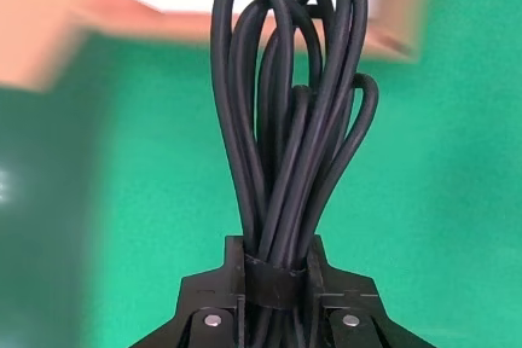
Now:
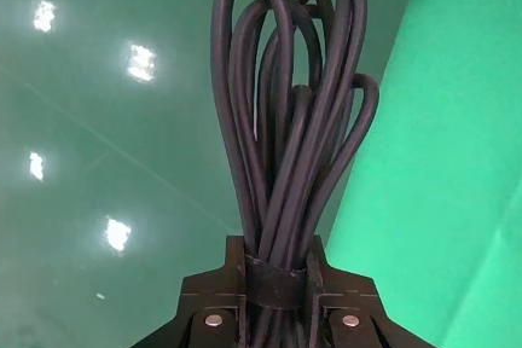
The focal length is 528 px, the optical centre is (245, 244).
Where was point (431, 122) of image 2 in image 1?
[117, 235]
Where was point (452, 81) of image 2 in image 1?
[124, 195]
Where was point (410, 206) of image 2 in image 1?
[119, 318]
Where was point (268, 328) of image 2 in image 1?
moved
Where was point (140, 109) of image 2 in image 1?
out of view
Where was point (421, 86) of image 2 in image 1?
[101, 202]
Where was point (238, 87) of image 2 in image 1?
moved
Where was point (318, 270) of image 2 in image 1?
on the gripper
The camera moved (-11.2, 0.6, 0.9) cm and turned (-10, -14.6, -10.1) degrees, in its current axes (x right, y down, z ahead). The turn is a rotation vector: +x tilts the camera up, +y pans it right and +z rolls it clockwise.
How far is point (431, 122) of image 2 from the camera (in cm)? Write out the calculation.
In image 1: (117, 235)
Lens distortion: small
Without the rotation = (117, 235) rotated by (10, 14.6, 10.1) degrees = (264, 133)
Shift in x = 264 − 431 = -167 px
Pixels from centre = 264 − 245 = 19 px
Depth = (focal length × move right − pixels from centre × move ahead) / shift = (528 × (-11.2) − 19 × 0.9) / (-167) = (-5913.6 − 17.1) / (-167) = -5930.7 / (-167) = 35.5 cm
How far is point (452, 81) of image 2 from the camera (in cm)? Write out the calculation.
In image 1: (124, 195)
Lens distortion: small
Without the rotation = (124, 195) rotated by (10, 14.6, 10.1) degrees = (277, 93)
Shift in x = 277 − 452 = -175 px
Pixels from centre = 277 − 245 = 32 px
Depth = (focal length × move right − pixels from centre × move ahead) / shift = (528 × (-11.2) − 32 × 0.9) / (-175) = (-5913.6 − 28.8) / (-175) = -5942.4 / (-175) = 34.0 cm
